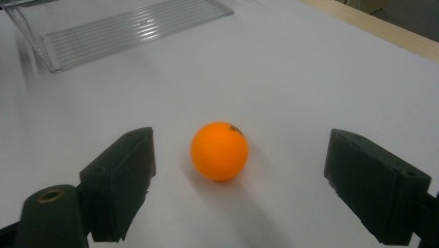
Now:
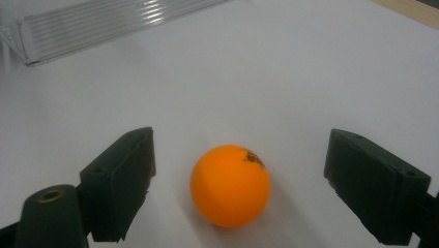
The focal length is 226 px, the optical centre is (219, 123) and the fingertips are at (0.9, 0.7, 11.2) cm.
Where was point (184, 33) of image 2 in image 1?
[183, 44]
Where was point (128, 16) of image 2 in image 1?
[135, 31]
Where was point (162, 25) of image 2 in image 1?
[164, 38]
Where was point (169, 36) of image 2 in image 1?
[170, 47]
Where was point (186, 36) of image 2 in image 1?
[185, 47]
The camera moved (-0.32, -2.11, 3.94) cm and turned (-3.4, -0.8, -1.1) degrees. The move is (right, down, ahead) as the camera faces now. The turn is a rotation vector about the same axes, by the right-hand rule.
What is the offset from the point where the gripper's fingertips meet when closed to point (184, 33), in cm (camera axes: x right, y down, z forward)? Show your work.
Same point in image 1: (183, 44)
Lens distortion: small
With the camera's turn undone = (183, 44) rotated by (3.4, 0.8, 1.1) degrees = (187, 28)
Parallax in y = 28 - 33 = -5 px, too small to triangulate
Estimated depth ≈ 23.1 cm
Right of the camera = (x - centre x) × depth / focal length = (184 - 219) × 23.1 / 226 = -3.6 cm
Down from the camera = (y - centre y) × depth / focal length = (33 - 123) × 23.1 / 226 = -9.2 cm
Offset = (right, down, depth) - fingertips = (-3.6, -9.2, 23.1) - (0.9, 0.7, 11.2) = (-4.5, -9.9, 11.9) cm
Is that point where the fingertips would close? no
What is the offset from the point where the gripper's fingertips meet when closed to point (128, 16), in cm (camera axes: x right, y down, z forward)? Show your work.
Same point in image 1: (135, 31)
Lens distortion: small
With the camera's turn undone = (135, 31) rotated by (3.4, 0.8, 1.1) degrees = (138, 14)
Parallax in x = 138 - 128 = 10 px
Pixels from centre = 138 - 219 = -81 px
Depth = (focal length × move right - pixels from centre × move ahead) / parallax = (226 × (-0.32) - (-81) × 3.94) / 10 = (-72.32 - (-319.14)) / 10 = 246.82 / 10 = 24.7 cm
Right of the camera ≈ -10.0 cm
Down from the camera ≈ -11.9 cm
Offset = (right, down, depth) - fingertips = (-10.0, -11.9, 24.7) - (0.9, 0.7, 11.2) = (-10.9, -12.6, 13.5) cm
Is that point where the fingertips would close? no
